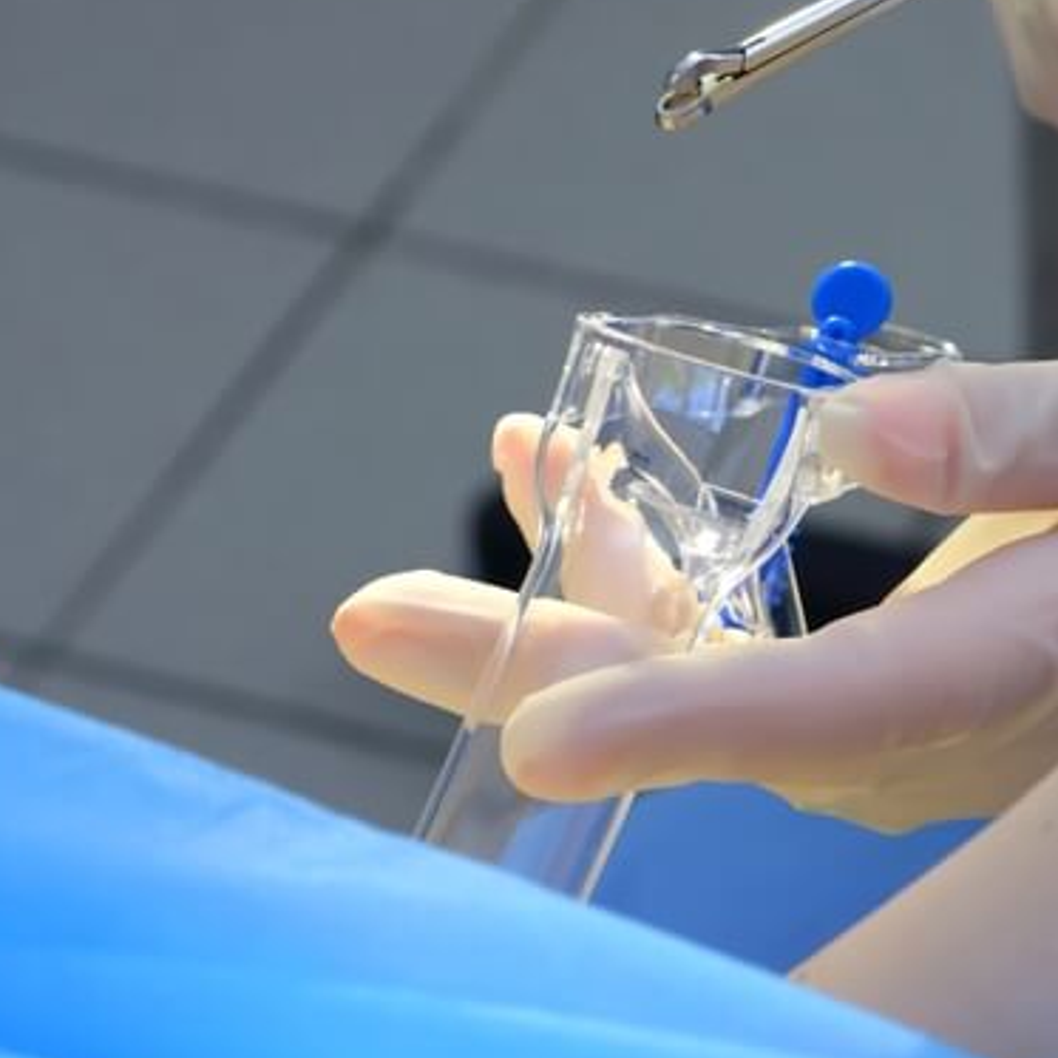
To grasp the transparent plastic speculum at 648,543, the gripper must open about 4.6 cm.
The latex glove at 971,631 has a depth from the camera of 75.1 cm.
